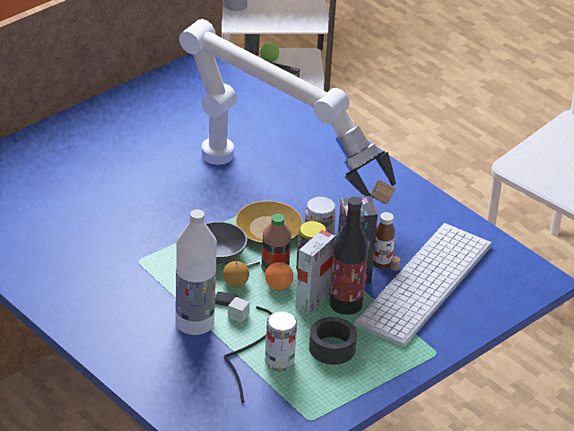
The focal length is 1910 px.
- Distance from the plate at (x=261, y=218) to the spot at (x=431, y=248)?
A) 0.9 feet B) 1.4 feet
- B
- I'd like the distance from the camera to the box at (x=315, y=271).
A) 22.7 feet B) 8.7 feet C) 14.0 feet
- C
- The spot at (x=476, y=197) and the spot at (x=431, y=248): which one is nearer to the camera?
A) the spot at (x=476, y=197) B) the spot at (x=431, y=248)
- B
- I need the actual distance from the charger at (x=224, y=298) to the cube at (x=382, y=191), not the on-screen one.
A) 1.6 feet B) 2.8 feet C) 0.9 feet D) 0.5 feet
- A
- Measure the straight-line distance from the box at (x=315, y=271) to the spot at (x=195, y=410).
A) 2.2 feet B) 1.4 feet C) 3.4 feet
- B
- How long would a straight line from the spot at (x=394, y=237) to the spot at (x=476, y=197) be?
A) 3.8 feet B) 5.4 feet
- B
